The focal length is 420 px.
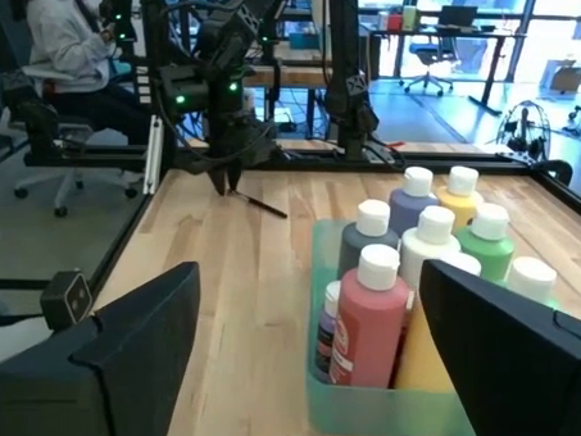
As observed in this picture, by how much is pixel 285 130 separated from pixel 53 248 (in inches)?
66.37

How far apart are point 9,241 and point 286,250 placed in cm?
198.5

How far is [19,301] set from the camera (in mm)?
1641

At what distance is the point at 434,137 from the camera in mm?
3484

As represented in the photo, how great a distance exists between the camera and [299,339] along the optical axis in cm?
44.3

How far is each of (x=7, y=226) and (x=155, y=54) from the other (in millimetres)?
1932

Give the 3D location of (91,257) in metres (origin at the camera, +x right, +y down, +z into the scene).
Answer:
(-0.929, 0.182, 1.928)

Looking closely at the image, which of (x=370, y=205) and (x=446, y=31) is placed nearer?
(x=370, y=205)

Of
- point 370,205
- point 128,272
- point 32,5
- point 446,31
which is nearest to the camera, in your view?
point 370,205

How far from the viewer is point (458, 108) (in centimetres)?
441.0

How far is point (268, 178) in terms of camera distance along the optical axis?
0.794m

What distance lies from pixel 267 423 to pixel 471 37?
4.772 meters

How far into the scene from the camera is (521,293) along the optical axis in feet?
0.942

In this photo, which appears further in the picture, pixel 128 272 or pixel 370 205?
pixel 128 272

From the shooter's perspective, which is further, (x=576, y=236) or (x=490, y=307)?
(x=576, y=236)

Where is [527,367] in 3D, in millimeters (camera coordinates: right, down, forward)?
(40, 25, 71)

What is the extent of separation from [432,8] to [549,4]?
112.7 centimetres

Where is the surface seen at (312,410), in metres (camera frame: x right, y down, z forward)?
(0.018, 0.159, 0.346)

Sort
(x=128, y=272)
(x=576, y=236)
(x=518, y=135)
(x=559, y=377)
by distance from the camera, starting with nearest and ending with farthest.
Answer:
(x=559, y=377) → (x=128, y=272) → (x=576, y=236) → (x=518, y=135)

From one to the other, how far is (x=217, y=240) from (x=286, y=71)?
1296 mm

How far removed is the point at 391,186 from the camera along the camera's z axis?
2.575ft

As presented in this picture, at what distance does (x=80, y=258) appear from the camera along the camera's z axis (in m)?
1.915

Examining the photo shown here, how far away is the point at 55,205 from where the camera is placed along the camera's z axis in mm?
2250
